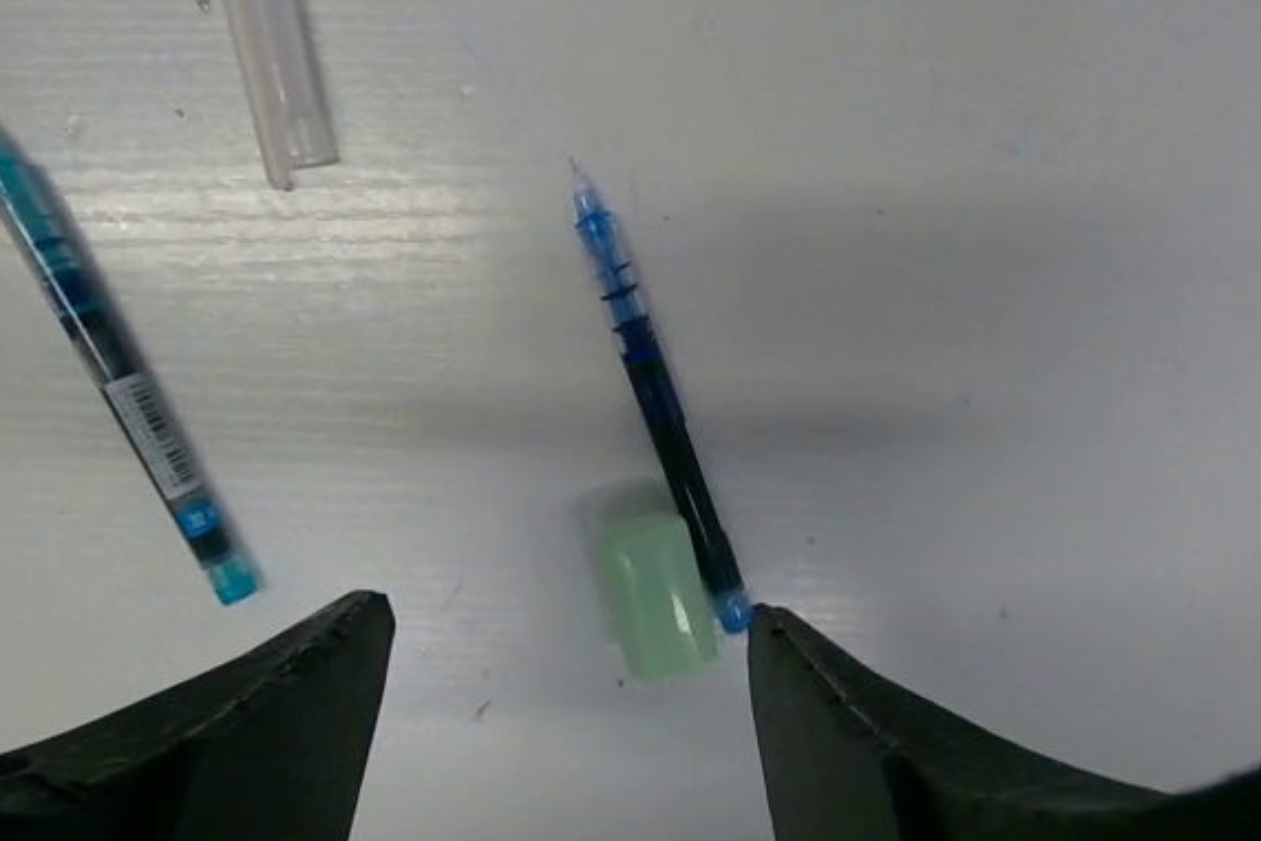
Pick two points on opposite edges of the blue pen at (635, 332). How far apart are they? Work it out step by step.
Real size ≈ 12.0 cm
Edges: (580, 171), (737, 632)
Size in the image = sqrt((737 - 580)^2 + (632 - 171)^2) = 487 px
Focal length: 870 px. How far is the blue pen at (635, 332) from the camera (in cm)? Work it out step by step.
Depth = focal length * real size / size in the image = 870 * 12.0 / 487 = 21.4 cm
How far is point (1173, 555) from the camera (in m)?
0.23
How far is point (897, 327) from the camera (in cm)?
21.2
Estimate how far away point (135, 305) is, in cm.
20.0
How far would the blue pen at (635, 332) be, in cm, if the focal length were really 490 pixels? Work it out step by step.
Depth = focal length * real size / size in the image = 490 * 12.0 / 487 = 12.1 cm
